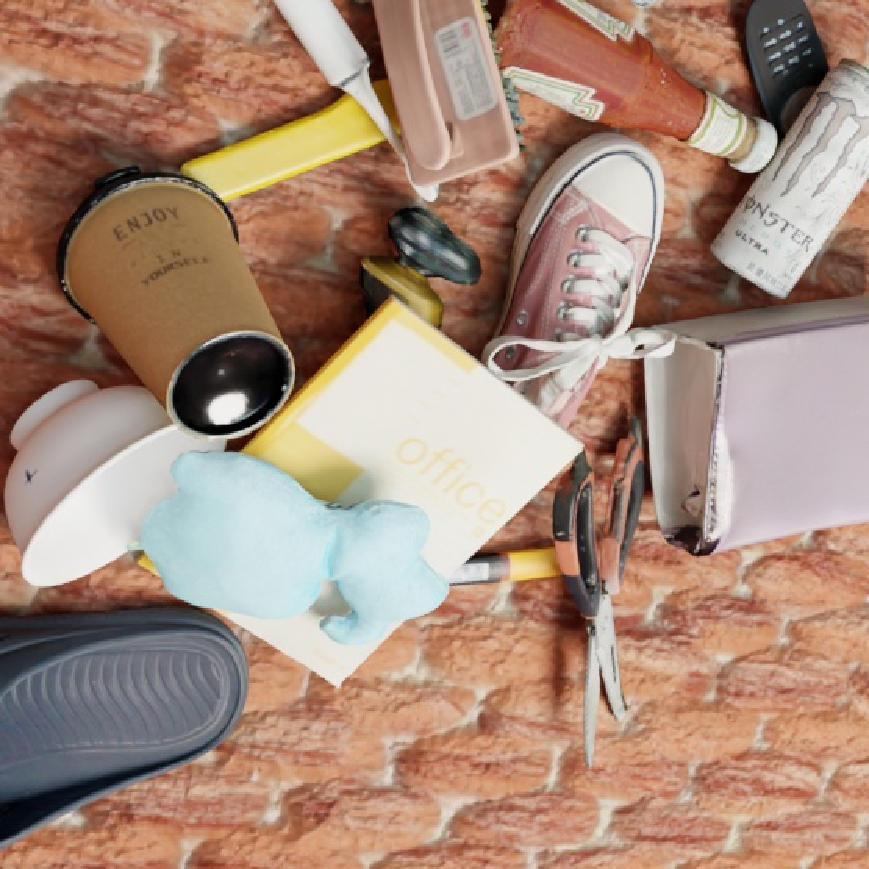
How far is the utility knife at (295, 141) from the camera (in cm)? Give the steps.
Opposite edges: (200, 181), (368, 114)
True size parallel to the image plane ~ 9.8 cm
Size in the image = sqrt((368 - 200)**2 + (181 - 114)**2) = 181 px
Focal length ~ 1430 px
Depth = focal length * true size / size in the image = 1430 * 9.8 / 181 = 77.4 cm
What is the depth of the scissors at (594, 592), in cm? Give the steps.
Opposite edges: (620, 439), (591, 764)
True size parallel to the image plane ~ 19.9 cm
Size in the image = sqrt((620 - 591)**2 + (764 - 439)**2) = 326 px
Depth = focal length * true size / size in the image = 1430 * 19.9 / 326 = 87.3 cm
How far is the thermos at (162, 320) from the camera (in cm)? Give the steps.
Opposite edges: (92, 188), (282, 405)
True size parallel to the image plane ~ 14.0 cm
Size in the image = sqrt((282 - 92)**2 + (405 - 188)**2) = 288 px
Depth = focal length * true size / size in the image = 1430 * 14.0 / 288 = 69.5 cm
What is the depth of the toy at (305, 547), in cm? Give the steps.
Opposite edges: (150, 511), (444, 600)
True size parallel to the image plane ~ 16.0 cm
Size in the image = sqrt((444 - 150)**2 + (600 - 511)**2) = 307 px
Depth = focal length * true size / size in the image = 1430 * 16.0 / 307 = 74.5 cm
